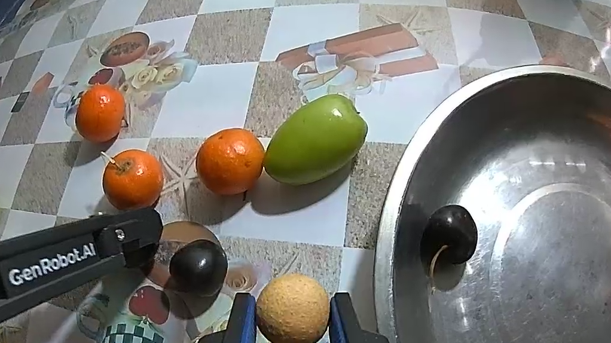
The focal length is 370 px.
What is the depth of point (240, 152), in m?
0.181
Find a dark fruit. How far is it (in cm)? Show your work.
Pixel: (198, 267)
Edge pixels: (192, 294), (203, 239)
Size in the image = sqrt((203 - 192)^2 + (294 - 239)^2) = 56 px
True size: about 2.8 cm
Depth = focal length * true size / size in the image = 370 * 2.8 / 56 = 18.5 cm
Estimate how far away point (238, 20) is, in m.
0.261
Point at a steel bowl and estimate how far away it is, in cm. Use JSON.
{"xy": [580, 194], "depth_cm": 16.5}
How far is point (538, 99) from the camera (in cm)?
16.9
